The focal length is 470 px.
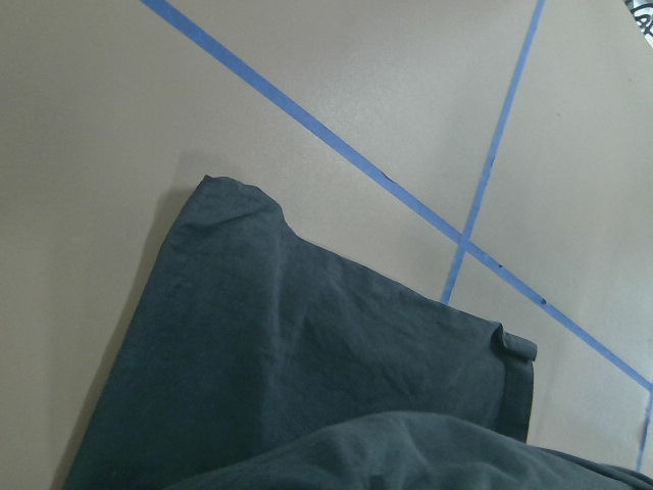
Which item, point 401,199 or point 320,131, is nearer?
point 320,131

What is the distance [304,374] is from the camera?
30.6 cm

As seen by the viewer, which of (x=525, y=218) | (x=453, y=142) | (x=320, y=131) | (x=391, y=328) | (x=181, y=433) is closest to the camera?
(x=181, y=433)

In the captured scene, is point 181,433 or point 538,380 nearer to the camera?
point 181,433

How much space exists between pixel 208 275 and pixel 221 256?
0.013 meters

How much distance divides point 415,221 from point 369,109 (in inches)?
3.58

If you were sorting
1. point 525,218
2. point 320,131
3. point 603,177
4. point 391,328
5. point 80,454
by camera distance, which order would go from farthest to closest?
point 603,177
point 525,218
point 391,328
point 320,131
point 80,454

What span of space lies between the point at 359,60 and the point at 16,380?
0.939 feet

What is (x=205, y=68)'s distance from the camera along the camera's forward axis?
279mm

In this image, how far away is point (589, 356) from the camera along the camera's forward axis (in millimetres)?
506

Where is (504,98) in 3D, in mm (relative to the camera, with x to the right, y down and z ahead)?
(162, -136, 433)

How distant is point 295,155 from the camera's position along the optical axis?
310mm

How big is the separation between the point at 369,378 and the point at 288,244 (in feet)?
0.375

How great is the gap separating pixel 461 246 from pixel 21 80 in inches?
12.60

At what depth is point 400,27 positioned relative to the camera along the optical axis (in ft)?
1.197

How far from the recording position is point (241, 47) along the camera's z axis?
292mm

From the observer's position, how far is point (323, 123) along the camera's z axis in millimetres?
323

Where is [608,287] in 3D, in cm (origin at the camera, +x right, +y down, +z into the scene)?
(31.5, 4.4, 53.1)

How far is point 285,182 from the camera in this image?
30.6 cm

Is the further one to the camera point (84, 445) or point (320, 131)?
point (320, 131)

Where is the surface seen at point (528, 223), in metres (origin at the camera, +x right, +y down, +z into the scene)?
(0.190, -0.023, 0.449)

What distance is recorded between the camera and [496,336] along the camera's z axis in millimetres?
410

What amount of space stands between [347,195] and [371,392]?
0.140m
